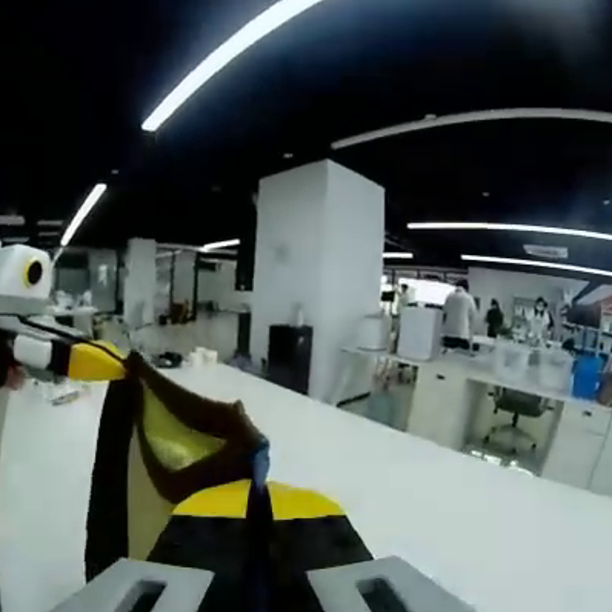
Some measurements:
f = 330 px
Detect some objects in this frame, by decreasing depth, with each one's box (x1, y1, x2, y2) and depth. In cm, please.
- black office chair: [483, 387, 546, 455], 222.5 cm
- white cabinet: [407, 363, 469, 449], 207.4 cm

